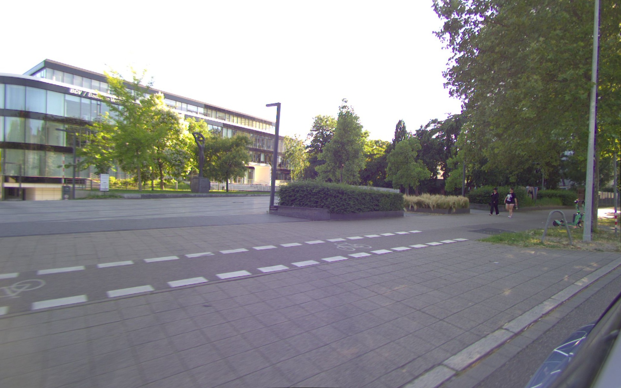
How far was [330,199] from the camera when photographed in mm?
12373

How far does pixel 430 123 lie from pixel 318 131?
19438mm

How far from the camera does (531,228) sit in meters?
11.5

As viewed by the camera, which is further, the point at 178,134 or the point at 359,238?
the point at 178,134

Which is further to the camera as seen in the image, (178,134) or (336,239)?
(178,134)

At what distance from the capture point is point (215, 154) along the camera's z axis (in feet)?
98.2

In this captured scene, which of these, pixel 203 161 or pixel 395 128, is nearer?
pixel 203 161

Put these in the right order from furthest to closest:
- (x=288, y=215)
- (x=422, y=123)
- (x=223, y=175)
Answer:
1. (x=422, y=123)
2. (x=223, y=175)
3. (x=288, y=215)

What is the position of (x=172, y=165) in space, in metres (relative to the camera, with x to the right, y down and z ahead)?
(-13.82, -2.45, 33.15)

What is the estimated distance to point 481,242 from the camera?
8.30 m

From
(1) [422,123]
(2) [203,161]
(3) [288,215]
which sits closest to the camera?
(3) [288,215]

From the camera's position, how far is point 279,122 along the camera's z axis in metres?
13.9

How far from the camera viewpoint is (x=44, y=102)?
133ft

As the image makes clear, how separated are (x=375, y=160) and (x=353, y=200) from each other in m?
42.4

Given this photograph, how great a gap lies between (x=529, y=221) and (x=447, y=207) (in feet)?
13.1

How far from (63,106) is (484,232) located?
50.7 m

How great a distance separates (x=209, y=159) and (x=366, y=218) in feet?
71.4

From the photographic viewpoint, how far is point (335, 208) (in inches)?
487

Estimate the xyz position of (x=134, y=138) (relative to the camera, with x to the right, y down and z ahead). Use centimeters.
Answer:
(-1114, -323, 2076)

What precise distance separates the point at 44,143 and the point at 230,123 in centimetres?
3073

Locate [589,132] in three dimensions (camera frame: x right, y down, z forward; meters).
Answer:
(8.34, -1.63, 9.47)

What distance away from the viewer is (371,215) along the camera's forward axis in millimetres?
13843

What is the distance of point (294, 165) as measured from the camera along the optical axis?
6577cm
